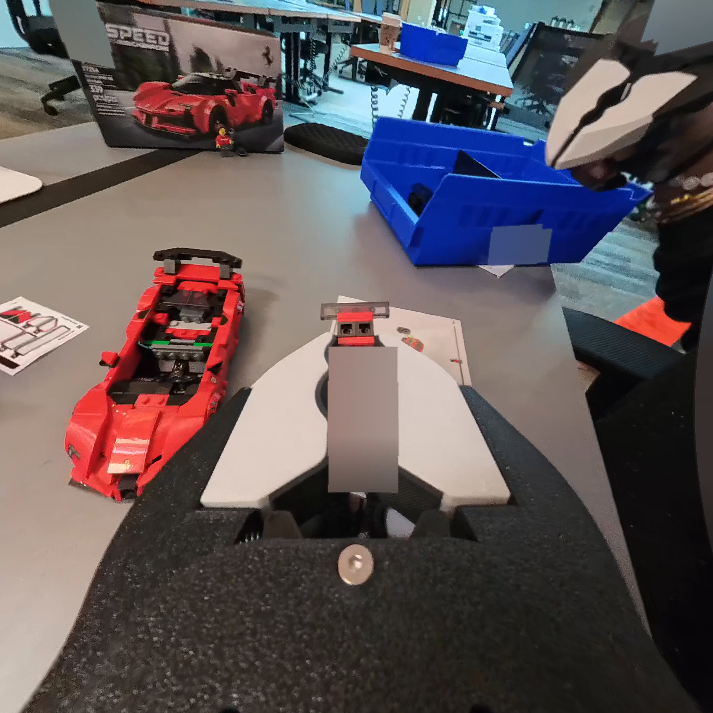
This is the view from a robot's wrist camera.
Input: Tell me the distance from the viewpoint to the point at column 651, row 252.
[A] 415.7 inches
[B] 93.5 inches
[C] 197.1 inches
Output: [B]
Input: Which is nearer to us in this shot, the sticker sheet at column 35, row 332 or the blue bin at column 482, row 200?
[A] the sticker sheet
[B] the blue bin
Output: [A]
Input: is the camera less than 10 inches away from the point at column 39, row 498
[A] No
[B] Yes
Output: [B]
